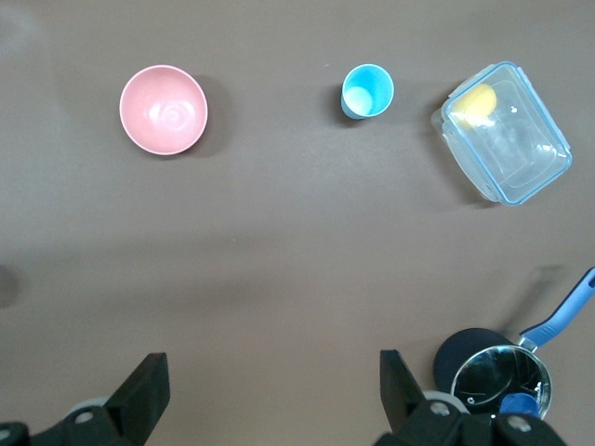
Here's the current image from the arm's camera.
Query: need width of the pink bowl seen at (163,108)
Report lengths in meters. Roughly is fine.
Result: It measures about 0.14 meters.
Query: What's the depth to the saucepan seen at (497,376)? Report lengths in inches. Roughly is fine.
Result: 25 inches from the camera.
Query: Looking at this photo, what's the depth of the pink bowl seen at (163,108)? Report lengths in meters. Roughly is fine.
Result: Its depth is about 0.59 meters.
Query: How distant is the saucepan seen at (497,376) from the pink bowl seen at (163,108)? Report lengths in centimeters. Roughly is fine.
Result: Close to 74 centimeters.
